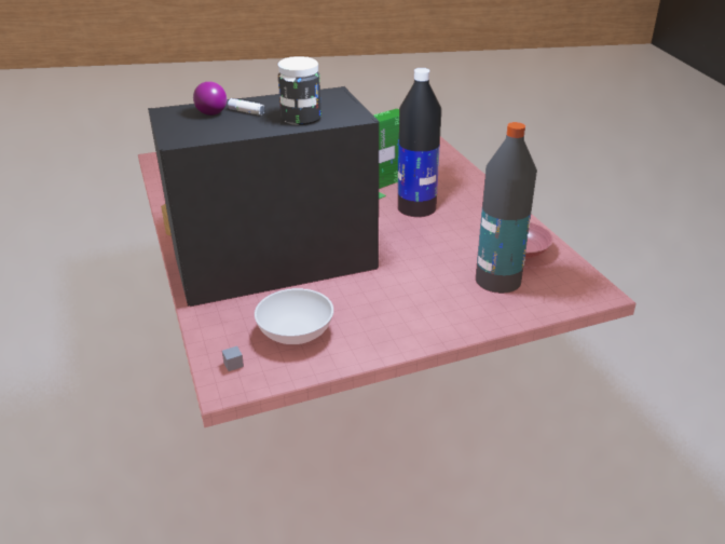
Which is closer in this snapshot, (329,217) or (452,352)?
(452,352)

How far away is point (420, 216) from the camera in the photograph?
153.4 cm

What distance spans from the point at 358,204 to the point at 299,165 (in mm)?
140

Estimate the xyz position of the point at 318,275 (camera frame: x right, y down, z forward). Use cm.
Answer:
(-8.2, 0.7, 132.4)

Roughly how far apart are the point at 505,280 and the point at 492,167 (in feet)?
0.712

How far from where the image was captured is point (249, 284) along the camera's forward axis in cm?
128.2

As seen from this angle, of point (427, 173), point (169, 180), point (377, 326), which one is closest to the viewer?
point (169, 180)

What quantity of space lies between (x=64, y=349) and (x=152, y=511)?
744 millimetres

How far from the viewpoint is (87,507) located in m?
1.716

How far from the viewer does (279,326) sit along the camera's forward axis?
120.8 cm

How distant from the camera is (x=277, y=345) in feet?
3.844

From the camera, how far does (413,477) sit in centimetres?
177.3

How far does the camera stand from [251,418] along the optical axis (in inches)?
77.02

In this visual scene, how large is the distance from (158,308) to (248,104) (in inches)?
52.52

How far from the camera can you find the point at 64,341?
2.248 m

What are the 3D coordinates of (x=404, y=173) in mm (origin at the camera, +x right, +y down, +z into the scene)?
(89, -211, 1492)

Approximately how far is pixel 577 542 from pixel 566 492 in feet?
0.465

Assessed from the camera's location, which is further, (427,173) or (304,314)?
(427,173)

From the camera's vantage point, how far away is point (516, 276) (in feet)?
4.198

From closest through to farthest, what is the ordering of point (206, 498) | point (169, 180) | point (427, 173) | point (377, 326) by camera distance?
point (169, 180) < point (377, 326) < point (427, 173) < point (206, 498)

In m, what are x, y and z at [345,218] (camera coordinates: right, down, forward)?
(-0.030, -0.097, 1.277)

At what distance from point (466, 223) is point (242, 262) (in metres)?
0.516
